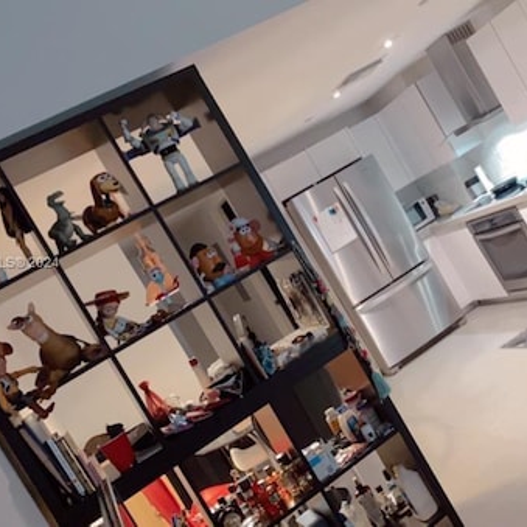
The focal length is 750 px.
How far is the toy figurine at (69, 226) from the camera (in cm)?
270.1
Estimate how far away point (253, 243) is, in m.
2.961
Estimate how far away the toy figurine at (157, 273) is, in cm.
284.4
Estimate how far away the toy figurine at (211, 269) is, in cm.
290.2
